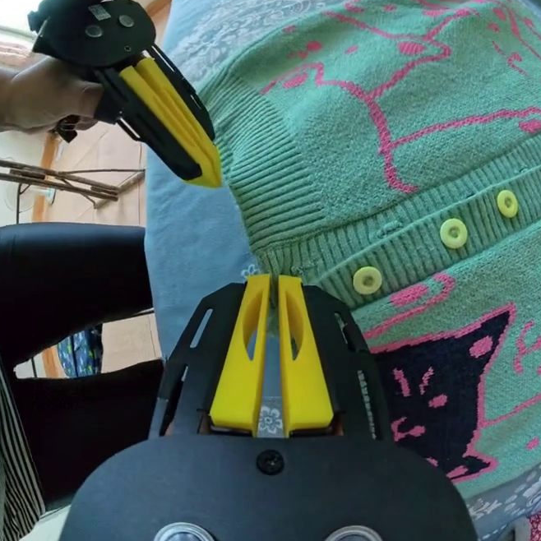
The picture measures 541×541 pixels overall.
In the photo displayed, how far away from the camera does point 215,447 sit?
45 mm

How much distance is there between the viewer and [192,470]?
4.0 centimetres

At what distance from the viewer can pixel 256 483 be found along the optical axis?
0.04 metres

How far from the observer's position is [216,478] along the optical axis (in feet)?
0.13

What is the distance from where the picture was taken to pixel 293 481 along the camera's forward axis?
39 mm

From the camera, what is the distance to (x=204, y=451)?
0.04 metres
